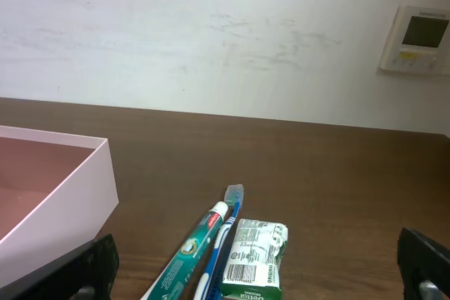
Prompt: From the wrist cam's point of view, where is the green packet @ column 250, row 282 relative to the gripper's aim, horizontally and vertically?
A. right 0 centimetres and down 13 centimetres B. right 0 centimetres and up 13 centimetres
Response: A

Prompt: Is the toothbrush @ column 233, row 198 further left than the gripper is?
A. Yes B. No
Response: A

Prompt: How far should I advance the hand so its fingertips are level with the green packet?
A. 16 centimetres B. 3 centimetres C. 9 centimetres D. 5 centimetres
Response: C

